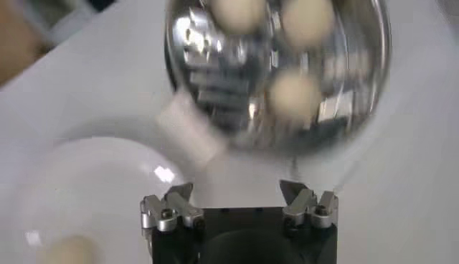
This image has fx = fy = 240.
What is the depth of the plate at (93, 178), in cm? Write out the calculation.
True span ≈ 20.0 cm
Opposite edges: (97, 247), (98, 138)
Span in the image = √((98 − 97)² + (247 − 138)²) = 109 px
Distance = focal length × true span / span in the image = 240 × 20.0 / 109 = 44.0 cm
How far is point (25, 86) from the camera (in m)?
0.40
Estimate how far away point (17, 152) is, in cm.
39.6
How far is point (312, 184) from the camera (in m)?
0.54
